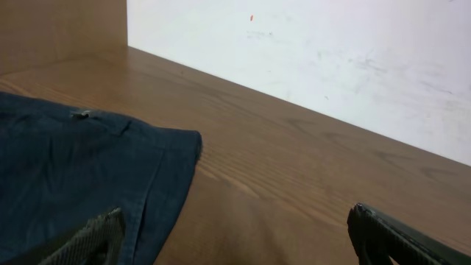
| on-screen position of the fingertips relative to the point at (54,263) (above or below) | above |
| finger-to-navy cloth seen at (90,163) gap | 27.0 centimeters |
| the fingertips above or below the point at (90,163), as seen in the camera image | below |
